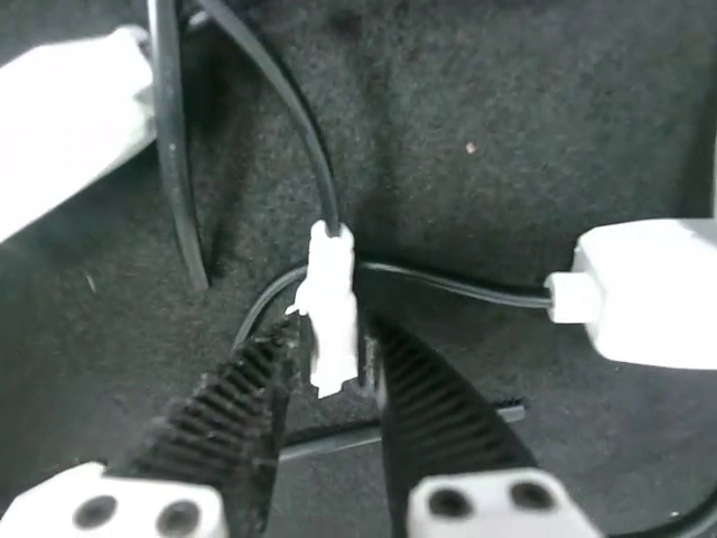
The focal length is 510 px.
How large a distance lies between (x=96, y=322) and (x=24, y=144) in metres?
0.068

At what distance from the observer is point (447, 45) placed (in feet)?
0.320

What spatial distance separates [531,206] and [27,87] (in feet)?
0.327

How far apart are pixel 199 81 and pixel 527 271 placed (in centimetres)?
8.6

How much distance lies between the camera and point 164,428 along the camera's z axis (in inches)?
3.58

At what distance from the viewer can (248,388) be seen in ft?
0.337

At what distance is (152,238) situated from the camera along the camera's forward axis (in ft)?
0.409

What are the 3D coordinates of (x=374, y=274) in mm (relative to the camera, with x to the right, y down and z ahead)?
(6, 3, 126)

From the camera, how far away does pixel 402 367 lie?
0.359 ft

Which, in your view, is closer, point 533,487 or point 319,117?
point 533,487

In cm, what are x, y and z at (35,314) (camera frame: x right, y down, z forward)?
(-8.7, 1.5, 14.0)

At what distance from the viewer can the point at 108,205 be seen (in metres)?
0.120

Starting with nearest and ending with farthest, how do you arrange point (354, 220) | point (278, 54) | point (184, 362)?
point (278, 54), point (354, 220), point (184, 362)

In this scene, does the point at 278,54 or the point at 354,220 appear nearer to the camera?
the point at 278,54

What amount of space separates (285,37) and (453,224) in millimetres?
54

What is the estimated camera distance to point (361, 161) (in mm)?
111

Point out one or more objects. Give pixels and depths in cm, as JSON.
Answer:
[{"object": "small white two-prong plug", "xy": [333, 303], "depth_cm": 11.5}]

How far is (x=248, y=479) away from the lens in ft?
0.278
